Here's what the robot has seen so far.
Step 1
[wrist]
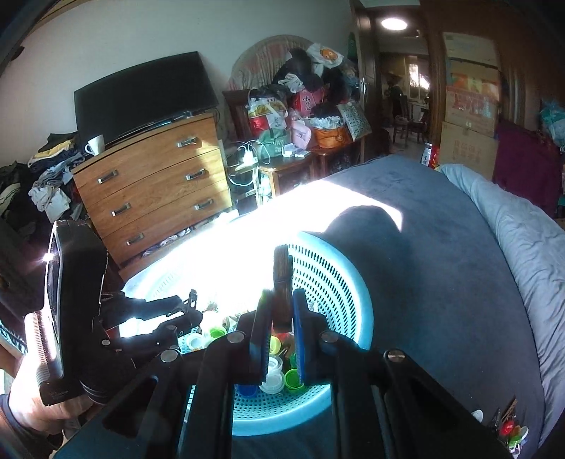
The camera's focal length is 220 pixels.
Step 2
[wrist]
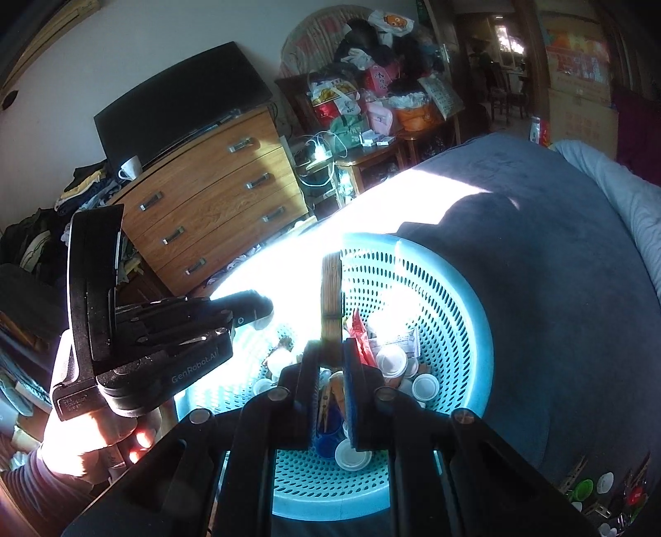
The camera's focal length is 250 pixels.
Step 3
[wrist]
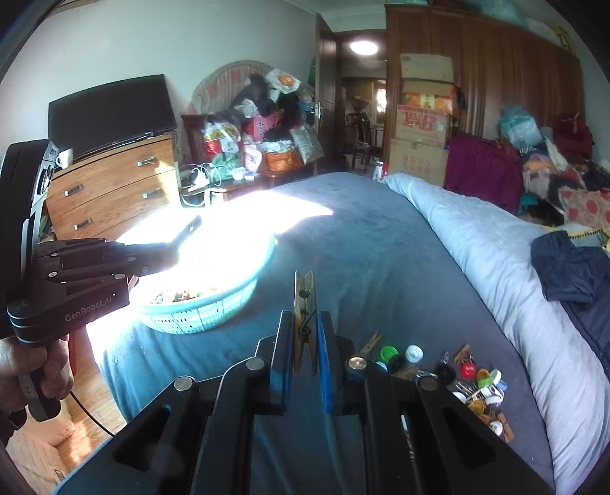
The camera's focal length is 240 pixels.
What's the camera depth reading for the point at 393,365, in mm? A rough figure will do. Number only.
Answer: 314
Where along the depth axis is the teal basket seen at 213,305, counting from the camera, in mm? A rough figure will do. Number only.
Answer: 311
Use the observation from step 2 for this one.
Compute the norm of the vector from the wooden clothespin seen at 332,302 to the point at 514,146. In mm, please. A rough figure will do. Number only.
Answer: 1056
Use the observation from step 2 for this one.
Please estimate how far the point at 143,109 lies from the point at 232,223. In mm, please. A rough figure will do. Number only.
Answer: 809
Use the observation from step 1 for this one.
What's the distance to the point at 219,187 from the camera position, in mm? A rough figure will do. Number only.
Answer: 1184
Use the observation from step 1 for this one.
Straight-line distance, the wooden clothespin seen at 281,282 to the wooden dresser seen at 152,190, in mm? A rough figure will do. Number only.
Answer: 1076
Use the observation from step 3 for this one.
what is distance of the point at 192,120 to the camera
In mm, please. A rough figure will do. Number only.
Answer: 1347
